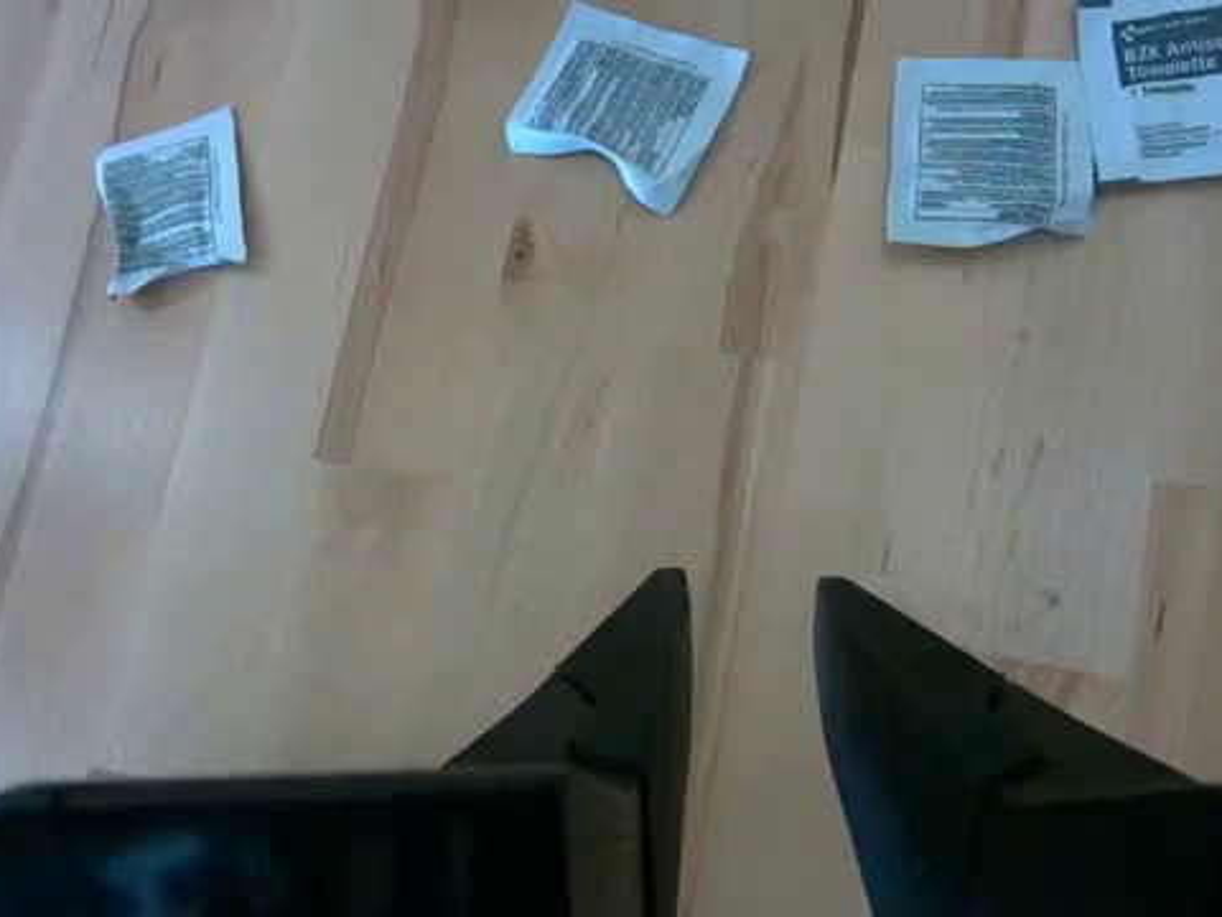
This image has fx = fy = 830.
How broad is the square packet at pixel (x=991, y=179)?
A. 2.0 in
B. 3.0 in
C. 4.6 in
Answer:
A.
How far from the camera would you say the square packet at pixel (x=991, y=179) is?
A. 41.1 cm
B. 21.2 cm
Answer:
B.
